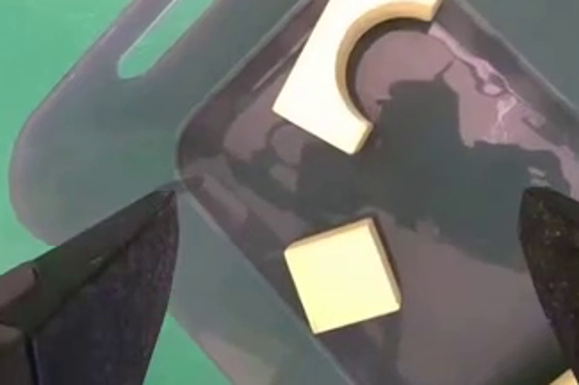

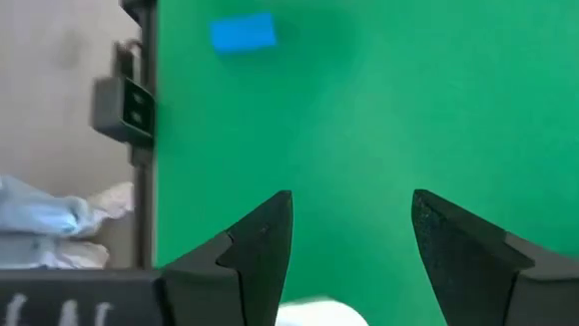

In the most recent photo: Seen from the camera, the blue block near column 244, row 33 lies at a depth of 305 millimeters.
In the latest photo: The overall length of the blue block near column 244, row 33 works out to 59 millimeters.
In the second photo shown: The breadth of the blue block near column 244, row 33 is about 34 millimeters.
